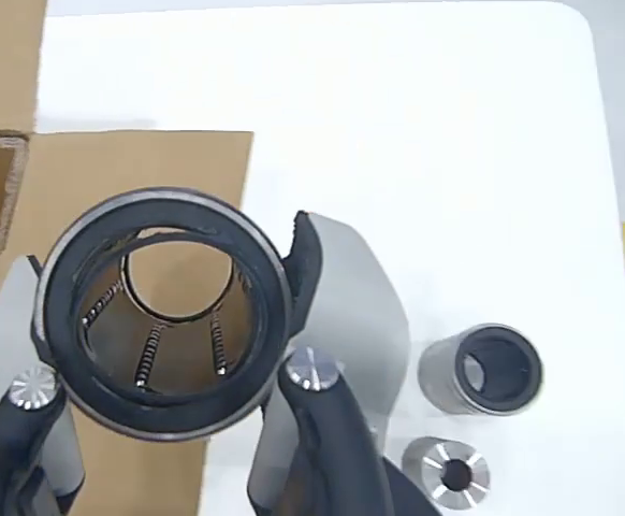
Along the viewing direction, how far away is the surface at x=231, y=500 (cm)?
34.9

In this picture, how far from the camera is the surface at x=513, y=95 (cm)?
44.7

Work out which of the surface at x=381, y=123 and the surface at x=496, y=454 is closer to the camera.
surface at x=496, y=454

